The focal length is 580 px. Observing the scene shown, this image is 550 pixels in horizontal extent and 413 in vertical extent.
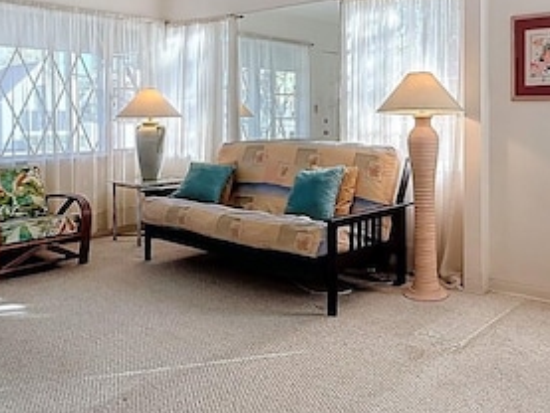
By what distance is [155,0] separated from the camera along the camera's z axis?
5.93 meters

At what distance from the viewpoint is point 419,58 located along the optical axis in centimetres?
383

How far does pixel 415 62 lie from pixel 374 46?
0.39m

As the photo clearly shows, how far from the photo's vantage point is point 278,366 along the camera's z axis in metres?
2.76

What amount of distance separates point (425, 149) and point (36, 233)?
2846 millimetres

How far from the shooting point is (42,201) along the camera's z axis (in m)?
5.01

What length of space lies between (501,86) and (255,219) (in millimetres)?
1775

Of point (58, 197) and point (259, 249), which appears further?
point (58, 197)

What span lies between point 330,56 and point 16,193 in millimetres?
2660

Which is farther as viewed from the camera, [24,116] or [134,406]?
[24,116]

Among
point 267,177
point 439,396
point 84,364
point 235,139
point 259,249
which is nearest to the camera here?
point 439,396

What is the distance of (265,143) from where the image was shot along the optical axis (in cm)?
470

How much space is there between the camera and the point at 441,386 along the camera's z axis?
2.46 m

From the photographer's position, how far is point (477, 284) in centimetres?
363

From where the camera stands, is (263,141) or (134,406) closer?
(134,406)

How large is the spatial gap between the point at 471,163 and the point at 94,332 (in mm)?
2352

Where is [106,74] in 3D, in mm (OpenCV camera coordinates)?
(-1529, -1257, 5591)

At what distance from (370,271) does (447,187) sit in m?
0.82

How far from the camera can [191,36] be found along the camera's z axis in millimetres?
5726

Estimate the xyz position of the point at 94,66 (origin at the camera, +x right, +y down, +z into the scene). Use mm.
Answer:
(-1611, -1308, 5503)

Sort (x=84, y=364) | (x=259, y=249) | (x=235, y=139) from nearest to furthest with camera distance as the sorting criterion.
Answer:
(x=84, y=364) → (x=259, y=249) → (x=235, y=139)

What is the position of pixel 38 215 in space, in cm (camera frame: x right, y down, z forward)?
(-179, 3, 491)

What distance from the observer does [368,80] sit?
4.17m
